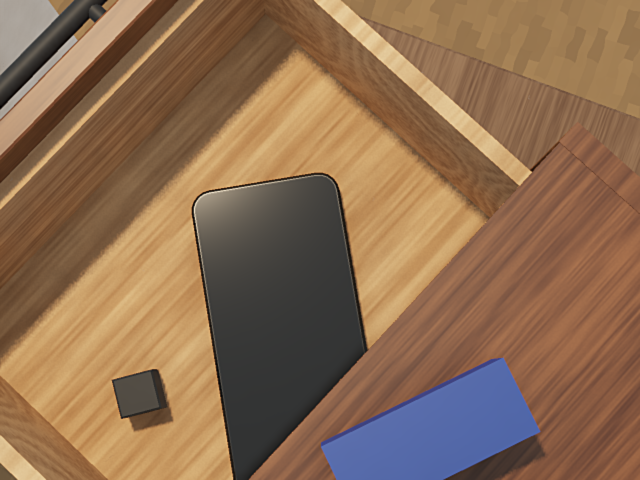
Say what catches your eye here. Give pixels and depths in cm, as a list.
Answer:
- phone (276, 305): 58.5 cm

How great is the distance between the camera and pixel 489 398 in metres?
0.43

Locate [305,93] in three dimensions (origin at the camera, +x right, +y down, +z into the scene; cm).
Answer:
(-0.7, -7.6, 60.6)

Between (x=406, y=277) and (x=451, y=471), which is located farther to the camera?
(x=406, y=277)

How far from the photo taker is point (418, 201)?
1.967 ft

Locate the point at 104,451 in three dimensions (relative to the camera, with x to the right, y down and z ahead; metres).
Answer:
(-0.108, 0.106, 0.585)

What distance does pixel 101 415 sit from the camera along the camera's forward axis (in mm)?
587

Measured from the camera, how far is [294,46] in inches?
23.98

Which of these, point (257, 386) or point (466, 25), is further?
point (466, 25)

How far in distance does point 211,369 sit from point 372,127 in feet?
0.49

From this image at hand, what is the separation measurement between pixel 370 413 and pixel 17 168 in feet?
0.61

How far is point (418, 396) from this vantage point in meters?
0.45

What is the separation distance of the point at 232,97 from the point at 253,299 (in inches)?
4.17

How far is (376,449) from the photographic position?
1.398 ft

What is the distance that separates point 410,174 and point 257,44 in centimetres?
10.4

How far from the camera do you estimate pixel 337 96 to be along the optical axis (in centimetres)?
60.6

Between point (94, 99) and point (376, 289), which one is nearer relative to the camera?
point (94, 99)

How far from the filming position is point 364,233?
1.961 feet
